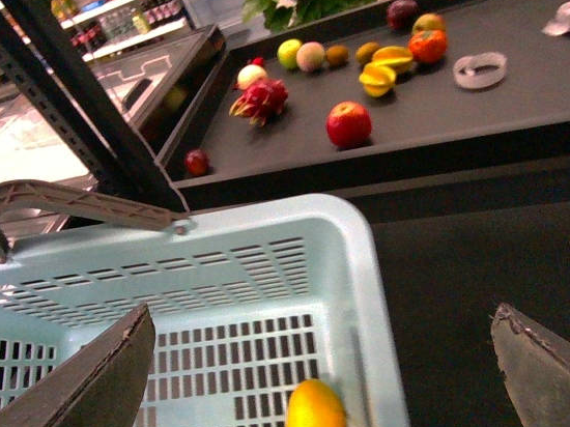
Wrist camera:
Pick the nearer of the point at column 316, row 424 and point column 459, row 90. point at column 316, row 424
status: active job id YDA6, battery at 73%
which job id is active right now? the active job id is YDA6.
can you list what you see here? fruit, a white basket, a dark counter, a white ring-shaped thing, gripper fingers
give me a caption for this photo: a gripper reaches over a white basket with assorted fruit on a dark counter behind it.
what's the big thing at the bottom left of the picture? a white basket with slotted sides
